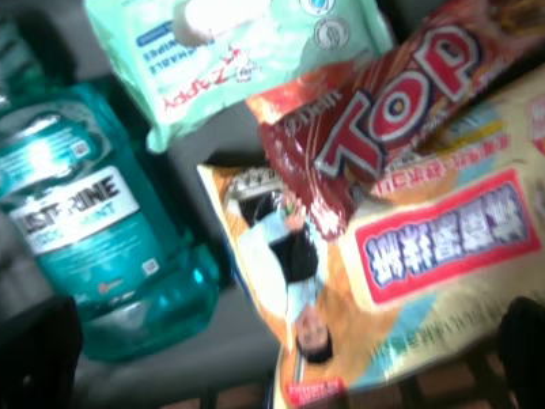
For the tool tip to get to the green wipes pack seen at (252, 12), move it 1.4 centimeters to the left, 4.9 centimeters up and 11.6 centimeters forward.
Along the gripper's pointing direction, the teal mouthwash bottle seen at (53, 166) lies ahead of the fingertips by 10.2 centimeters.
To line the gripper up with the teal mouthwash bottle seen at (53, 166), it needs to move 10.2 centimeters to the left.
